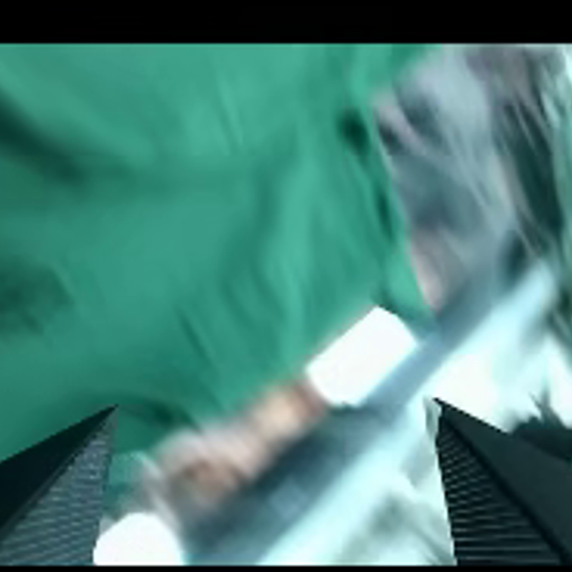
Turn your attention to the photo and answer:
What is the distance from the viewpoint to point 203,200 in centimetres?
45.7

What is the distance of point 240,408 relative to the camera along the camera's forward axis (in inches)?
19.82

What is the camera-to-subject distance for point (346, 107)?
0.575 metres

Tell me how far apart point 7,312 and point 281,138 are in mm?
233

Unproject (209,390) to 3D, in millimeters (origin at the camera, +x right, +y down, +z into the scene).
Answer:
(-49, 67, 474)

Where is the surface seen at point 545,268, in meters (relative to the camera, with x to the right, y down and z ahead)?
(0.314, -0.021, 0.913)

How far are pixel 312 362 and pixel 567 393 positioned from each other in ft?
1.831

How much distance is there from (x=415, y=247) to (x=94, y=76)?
0.369 meters

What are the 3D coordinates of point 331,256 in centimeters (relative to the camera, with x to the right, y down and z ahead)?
(3.4, -2.2, 56.8)

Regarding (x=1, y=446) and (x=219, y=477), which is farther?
(x=219, y=477)

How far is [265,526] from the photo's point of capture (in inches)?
21.30

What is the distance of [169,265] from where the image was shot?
0.439 m

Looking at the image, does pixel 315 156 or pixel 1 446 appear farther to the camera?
pixel 315 156

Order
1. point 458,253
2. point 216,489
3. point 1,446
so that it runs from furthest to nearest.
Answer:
1. point 458,253
2. point 216,489
3. point 1,446

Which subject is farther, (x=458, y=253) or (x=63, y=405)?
(x=458, y=253)

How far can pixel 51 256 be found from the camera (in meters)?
0.375

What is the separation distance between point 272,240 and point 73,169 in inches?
6.47

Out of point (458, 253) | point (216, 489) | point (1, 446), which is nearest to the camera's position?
point (1, 446)

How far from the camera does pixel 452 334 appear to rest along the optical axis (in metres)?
0.756

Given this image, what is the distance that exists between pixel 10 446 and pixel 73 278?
3.55 inches

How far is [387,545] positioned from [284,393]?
0.201 metres

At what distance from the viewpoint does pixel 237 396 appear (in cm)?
49.7

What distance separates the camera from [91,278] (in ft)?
1.299
